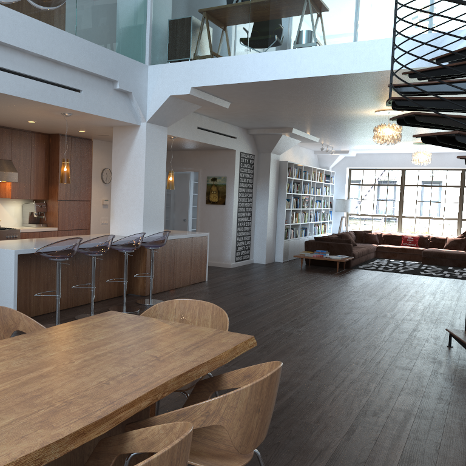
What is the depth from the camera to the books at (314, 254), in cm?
1193.4
